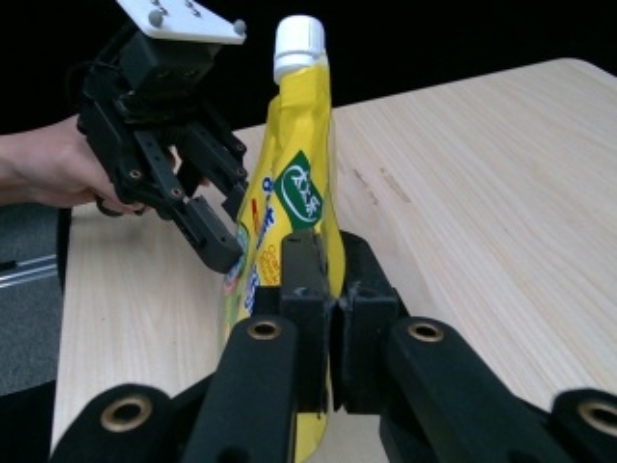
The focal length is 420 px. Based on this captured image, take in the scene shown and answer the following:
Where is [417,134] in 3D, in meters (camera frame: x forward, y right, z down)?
(0.432, 0.109, -0.099)

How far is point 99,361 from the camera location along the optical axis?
0.886 ft

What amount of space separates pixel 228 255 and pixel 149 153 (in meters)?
0.07

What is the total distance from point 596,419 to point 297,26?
0.14 m

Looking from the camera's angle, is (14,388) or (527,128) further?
(14,388)

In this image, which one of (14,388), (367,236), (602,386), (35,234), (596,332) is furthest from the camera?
(35,234)

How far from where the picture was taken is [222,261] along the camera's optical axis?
0.22 meters

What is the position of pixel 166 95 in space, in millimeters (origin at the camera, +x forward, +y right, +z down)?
(249, -86, -83)

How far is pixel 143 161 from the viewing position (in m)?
0.23

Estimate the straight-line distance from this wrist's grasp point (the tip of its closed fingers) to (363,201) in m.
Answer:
0.26

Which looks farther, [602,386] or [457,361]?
[602,386]

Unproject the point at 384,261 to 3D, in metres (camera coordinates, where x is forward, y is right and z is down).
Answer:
(0.321, 0.057, 0.023)

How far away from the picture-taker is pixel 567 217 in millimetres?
345

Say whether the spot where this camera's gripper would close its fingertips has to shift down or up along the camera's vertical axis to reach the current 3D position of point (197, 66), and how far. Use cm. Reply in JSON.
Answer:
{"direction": "up", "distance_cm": 10.4}

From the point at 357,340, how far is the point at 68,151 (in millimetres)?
260

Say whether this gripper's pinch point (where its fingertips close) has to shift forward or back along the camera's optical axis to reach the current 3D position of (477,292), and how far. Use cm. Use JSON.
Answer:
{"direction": "forward", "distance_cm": 18.7}

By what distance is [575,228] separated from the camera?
33.6cm

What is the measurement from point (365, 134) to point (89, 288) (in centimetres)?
29.6

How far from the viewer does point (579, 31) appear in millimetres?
1197

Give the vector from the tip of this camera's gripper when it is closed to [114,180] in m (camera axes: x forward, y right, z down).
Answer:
(0.120, -0.112, -0.036)

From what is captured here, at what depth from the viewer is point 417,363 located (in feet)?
0.21

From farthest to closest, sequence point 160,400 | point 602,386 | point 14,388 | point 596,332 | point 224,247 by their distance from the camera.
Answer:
point 14,388
point 596,332
point 602,386
point 224,247
point 160,400

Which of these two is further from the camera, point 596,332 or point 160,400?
point 596,332

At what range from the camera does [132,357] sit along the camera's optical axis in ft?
0.89

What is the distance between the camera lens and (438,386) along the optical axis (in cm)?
5.8

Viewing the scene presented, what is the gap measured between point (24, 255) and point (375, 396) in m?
1.40
